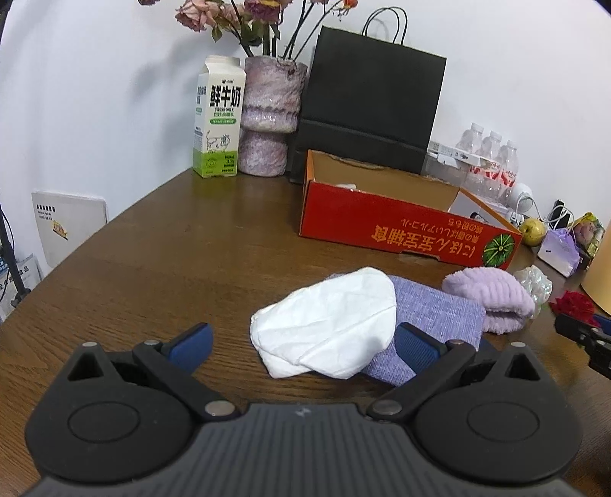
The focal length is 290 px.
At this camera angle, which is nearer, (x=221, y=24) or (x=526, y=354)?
(x=526, y=354)

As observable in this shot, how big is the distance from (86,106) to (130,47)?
22.2cm

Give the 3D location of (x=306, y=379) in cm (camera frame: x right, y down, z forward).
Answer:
(0.2, 8.1, 17.4)

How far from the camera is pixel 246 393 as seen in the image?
0.514 feet

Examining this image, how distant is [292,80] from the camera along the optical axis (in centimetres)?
46.0

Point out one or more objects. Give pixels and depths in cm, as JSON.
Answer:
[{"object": "milk carton", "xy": [218, 122], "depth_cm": 45.7}, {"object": "white cloth", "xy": [328, 325], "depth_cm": 18.9}, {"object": "folded purple cloth", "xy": [435, 317], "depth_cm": 18.8}, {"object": "black paper bag", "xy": [370, 99], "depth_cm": 47.3}, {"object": "open red cardboard box", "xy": [405, 229], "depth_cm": 33.4}]

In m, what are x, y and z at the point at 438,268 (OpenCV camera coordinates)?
(0.175, 0.018, 0.341)

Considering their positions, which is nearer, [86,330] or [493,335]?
[86,330]

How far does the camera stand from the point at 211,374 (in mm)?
164

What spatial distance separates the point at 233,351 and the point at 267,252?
0.141 metres

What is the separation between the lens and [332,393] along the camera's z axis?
166 mm

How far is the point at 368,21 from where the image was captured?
1.499ft

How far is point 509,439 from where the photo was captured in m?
0.039

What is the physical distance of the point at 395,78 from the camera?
0.446m

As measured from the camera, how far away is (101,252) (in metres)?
0.247

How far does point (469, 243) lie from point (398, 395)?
0.345 metres

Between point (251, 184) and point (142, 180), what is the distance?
0.399m

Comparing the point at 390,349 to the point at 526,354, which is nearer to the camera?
the point at 526,354
